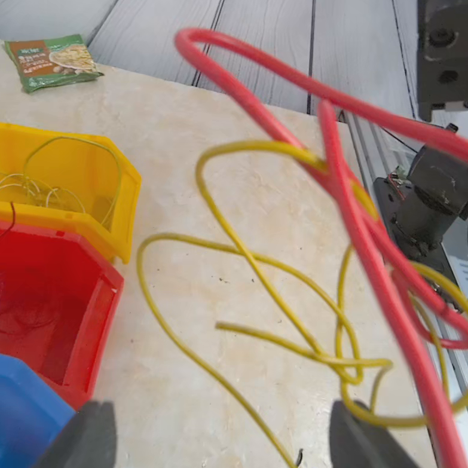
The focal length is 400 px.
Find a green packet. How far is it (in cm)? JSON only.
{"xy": [51, 63], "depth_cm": 63.6}
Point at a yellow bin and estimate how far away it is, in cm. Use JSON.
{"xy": [72, 183], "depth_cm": 45.9}
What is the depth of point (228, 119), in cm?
65.1
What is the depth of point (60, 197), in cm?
46.0
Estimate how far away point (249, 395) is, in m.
0.352
